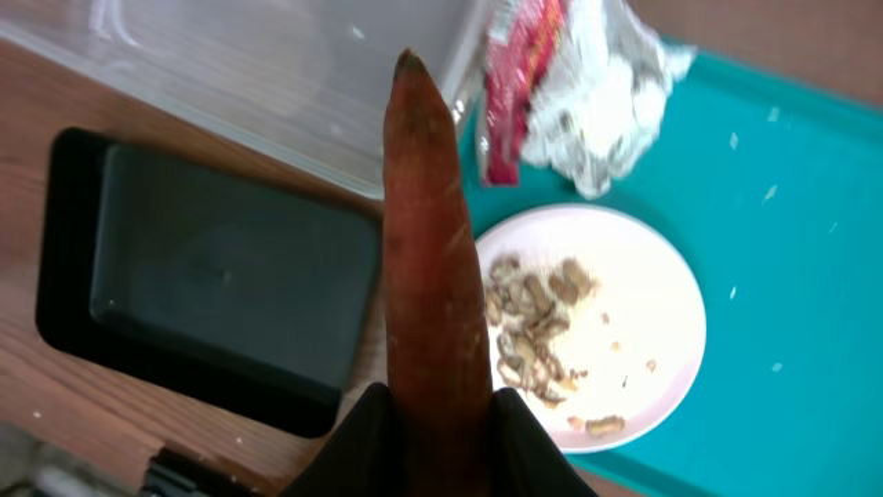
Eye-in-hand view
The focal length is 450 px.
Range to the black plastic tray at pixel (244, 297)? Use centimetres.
38.1
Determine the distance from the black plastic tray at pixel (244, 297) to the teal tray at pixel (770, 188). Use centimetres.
41.1
